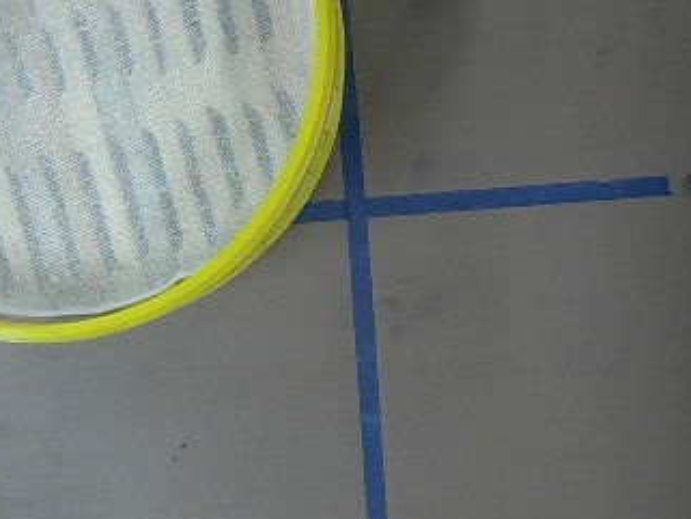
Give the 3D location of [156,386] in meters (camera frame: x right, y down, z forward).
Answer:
(-0.092, 0.062, 0.491)

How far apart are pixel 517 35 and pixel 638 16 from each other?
0.193 ft

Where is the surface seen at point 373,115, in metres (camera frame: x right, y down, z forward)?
(0.014, -0.070, 0.479)

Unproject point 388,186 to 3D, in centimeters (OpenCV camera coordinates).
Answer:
(2.1, -3.5, 48.1)

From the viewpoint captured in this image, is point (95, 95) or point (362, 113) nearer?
point (95, 95)

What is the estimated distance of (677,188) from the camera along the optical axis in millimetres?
477

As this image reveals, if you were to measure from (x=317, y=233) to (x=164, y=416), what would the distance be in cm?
11.6

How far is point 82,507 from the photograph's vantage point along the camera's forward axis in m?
0.496

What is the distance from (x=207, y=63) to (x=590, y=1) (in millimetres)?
192

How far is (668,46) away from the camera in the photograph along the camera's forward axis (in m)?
0.472

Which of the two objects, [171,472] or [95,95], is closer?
[95,95]

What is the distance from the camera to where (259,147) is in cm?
40.0

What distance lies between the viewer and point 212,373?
19.28 inches

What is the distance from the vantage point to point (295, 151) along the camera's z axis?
385mm

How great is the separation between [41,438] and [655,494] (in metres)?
0.303

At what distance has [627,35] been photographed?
0.472m

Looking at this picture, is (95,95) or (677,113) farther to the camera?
(677,113)

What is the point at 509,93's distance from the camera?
0.476m

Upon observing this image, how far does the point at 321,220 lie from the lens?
48.3 cm

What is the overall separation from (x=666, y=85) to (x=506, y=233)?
10.5cm

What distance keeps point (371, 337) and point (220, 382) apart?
0.251 feet
